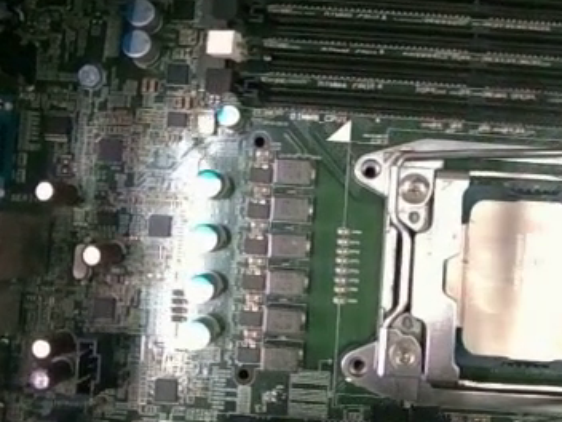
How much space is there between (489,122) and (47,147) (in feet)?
0.42

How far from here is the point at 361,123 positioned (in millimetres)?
183

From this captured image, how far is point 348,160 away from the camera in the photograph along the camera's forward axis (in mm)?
183

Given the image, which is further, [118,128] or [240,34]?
[118,128]

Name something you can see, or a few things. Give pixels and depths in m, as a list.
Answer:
- cpu (537,283): 0.168 m

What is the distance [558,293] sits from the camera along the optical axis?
16.8cm

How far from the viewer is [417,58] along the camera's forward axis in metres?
0.18

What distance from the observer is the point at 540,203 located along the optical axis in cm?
16.8

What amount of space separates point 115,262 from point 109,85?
52mm

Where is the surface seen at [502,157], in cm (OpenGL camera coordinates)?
(6.4, 1.5, -17.5)

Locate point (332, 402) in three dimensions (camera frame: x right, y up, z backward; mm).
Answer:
(15, -55, -183)

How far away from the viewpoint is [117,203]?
0.19m

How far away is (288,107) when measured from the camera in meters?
0.18

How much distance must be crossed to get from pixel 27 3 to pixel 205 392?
0.12m

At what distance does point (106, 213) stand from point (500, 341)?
118 mm

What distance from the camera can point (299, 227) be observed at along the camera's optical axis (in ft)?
0.60
